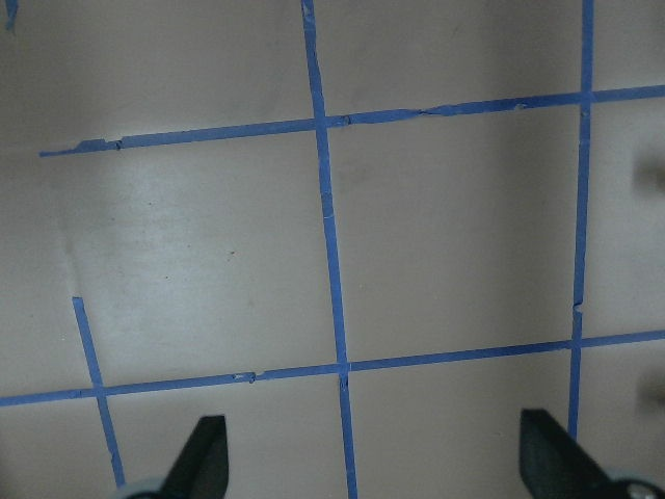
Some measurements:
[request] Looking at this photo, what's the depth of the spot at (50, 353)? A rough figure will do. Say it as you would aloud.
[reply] four hundred seventy-nine millimetres
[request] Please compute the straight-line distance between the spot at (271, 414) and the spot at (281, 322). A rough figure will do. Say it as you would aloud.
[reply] one hundred four millimetres
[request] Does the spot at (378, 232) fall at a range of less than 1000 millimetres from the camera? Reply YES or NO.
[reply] YES
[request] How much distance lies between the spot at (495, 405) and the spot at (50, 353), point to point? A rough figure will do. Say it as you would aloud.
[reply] four hundred fifty-seven millimetres
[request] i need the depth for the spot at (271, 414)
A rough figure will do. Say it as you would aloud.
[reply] five hundred four millimetres
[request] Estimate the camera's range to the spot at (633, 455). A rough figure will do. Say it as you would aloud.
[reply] five hundred thirty-two millimetres
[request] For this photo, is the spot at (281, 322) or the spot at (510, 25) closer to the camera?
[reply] the spot at (510, 25)
